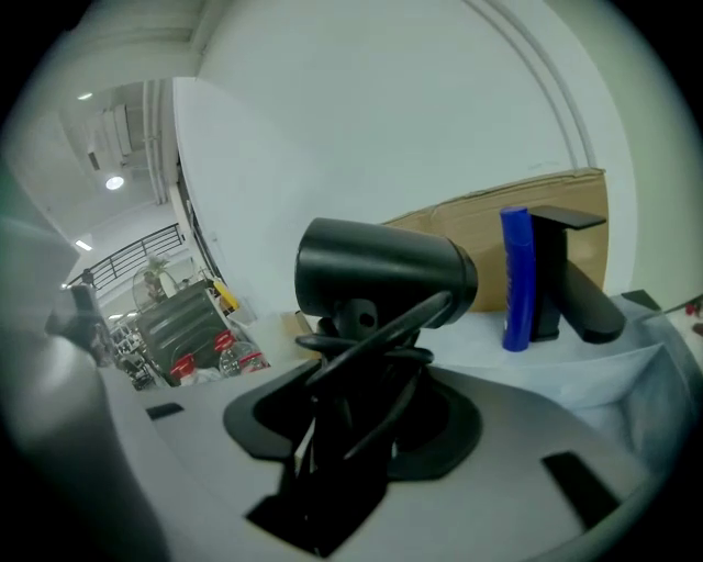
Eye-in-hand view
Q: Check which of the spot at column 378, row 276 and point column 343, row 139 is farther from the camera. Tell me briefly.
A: I'd go with point column 343, row 139.
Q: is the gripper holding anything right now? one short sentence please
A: no, it doesn't look like the gripper is holding anything.
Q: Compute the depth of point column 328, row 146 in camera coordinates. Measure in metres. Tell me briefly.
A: 0.325 m.
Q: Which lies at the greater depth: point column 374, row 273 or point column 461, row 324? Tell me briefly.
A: Point column 461, row 324 sits farther back.
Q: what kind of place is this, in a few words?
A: an indoor room with pale walls
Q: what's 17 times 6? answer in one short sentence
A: 17 times 6 is 102.
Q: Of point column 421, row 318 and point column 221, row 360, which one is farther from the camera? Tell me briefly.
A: The farther one is point column 221, row 360.
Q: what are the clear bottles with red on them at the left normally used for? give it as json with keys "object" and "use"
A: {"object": "bottle", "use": "holding liquids"}
